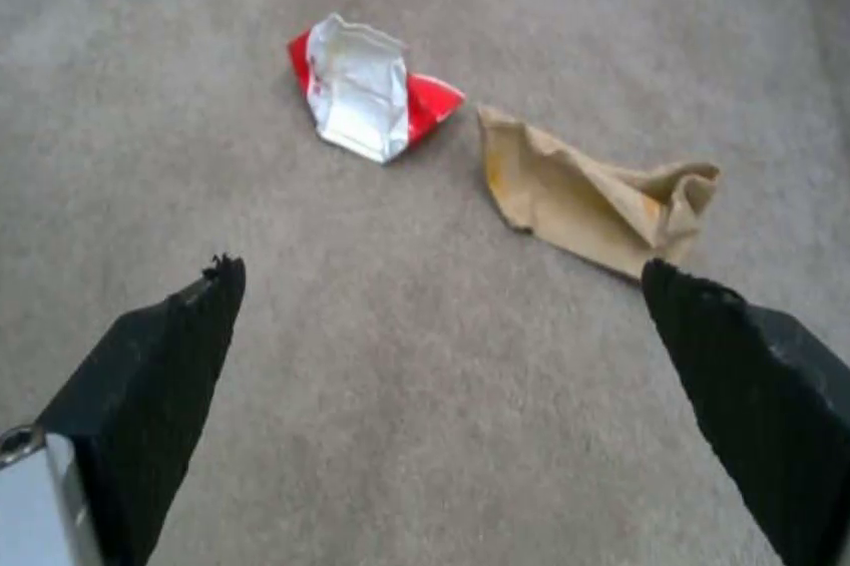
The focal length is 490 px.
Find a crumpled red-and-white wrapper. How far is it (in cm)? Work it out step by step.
Location: (364, 91)
Edges: (298, 36), (420, 140)
Span in pixels = sqrt((420 - 298)**2 + (140 - 36)**2) = 160 px
Physical span ~ 12.8 cm
Distance from the camera = focal length * physical span / span in pixels = 490 * 12.8 / 160 = 39.2 cm
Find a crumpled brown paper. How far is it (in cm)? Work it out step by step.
Location: (596, 196)
Edges: (484, 174), (699, 229)
Span in pixels = sqrt((699 - 484)**2 + (229 - 174)**2) = 222 px
Physical span ~ 15.9 cm
Distance from the camera = focal length * physical span / span in pixels = 490 * 15.9 / 222 = 35.1 cm
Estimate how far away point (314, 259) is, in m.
0.356
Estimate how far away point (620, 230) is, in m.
0.372
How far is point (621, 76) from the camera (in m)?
0.534
